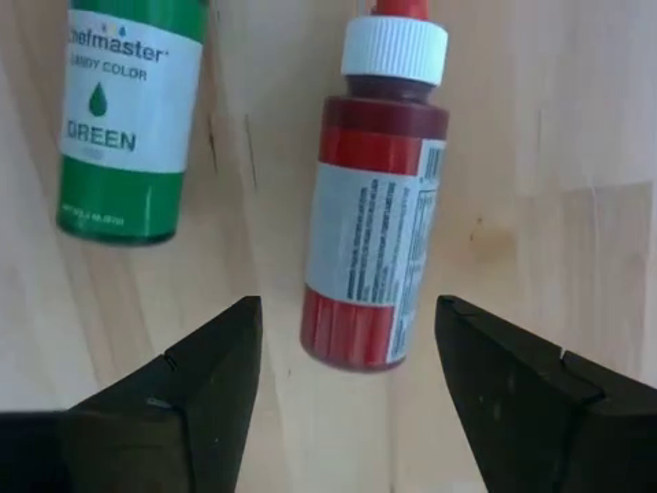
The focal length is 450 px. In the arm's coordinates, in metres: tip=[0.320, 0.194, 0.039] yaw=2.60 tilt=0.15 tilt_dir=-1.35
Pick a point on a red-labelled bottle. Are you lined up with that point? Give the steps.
Red-labelled bottle: at (383, 128)
Going straight down, the gripper lands at: (360, 299)
Offset right in the picture ≈ 0.004 m
Offset up in the picture ≈ 0.046 m
Picture right, in the arm's axes = (cos(yaw), sin(yaw)) = (cos(2.60), sin(2.60)) = (-0.857, 0.516)
Picture up, in the arm's axes = (-sin(yaw), cos(yaw)) = (-0.516, -0.857)
Move = offset right × picture right + offset up × picture up = 0.004 × (-0.857, 0.516) + 0.046 × (-0.516, -0.857) = (-0.027, -0.037) m
New position = tip + move = (0.320, 0.194) + (-0.027, -0.037) = (0.293, 0.157) m
Distance to move = √((-0.027)² + (-0.037)²) = 0.046 m
Lined up (within 0.02 m)? 0.046 ≥ 0.02, so no
